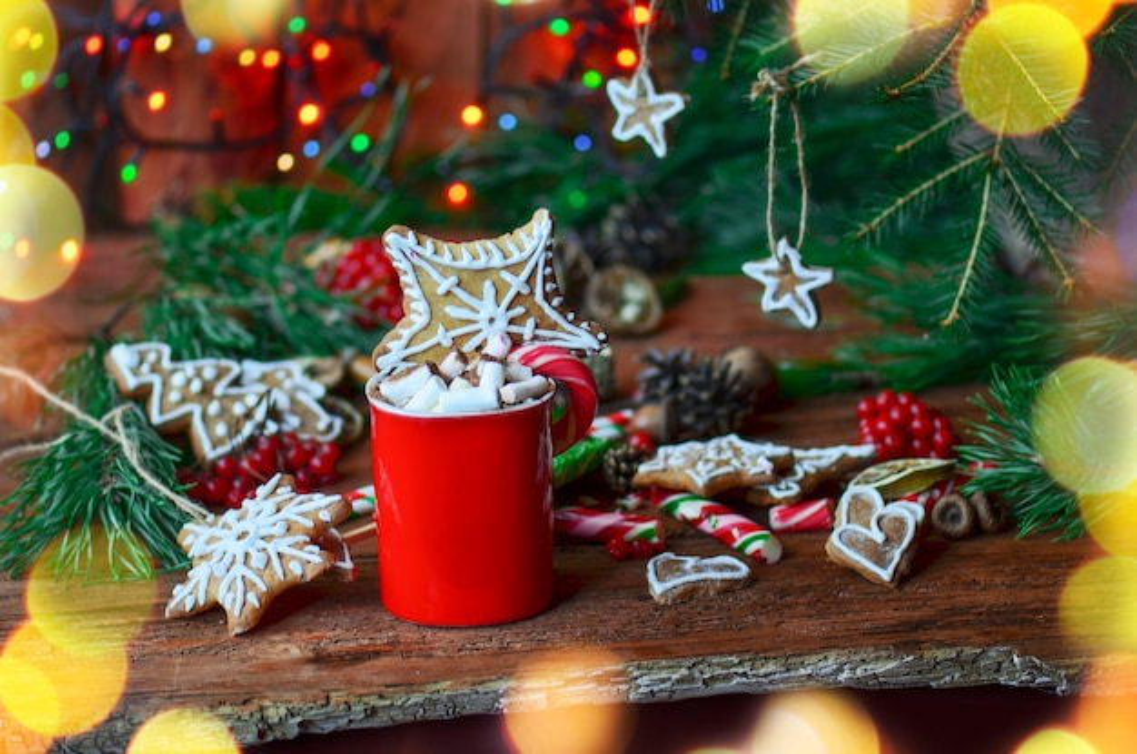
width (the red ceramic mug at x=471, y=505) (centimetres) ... 8
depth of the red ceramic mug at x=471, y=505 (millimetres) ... 860
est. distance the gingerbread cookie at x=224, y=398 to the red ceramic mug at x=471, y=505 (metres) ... 0.24
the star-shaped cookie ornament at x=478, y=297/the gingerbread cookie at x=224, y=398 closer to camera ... star-shaped cookie ornament
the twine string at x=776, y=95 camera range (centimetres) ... 95
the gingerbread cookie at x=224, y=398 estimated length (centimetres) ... 12
